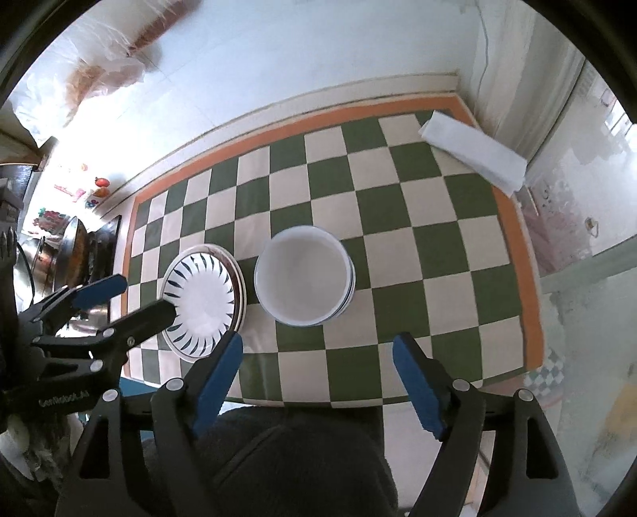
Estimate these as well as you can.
(1) I'd like the distance from the camera to point (488, 158). Roughly is fine.
Solution: 30 cm.
(2) Can you tell how far point (352, 66) is from the camera? Roughly is fine.
Solution: 34 cm.
(3) Order point (173, 146) and point (142, 402) by distance to the camera: which is closest?
Solution: Point (142, 402).
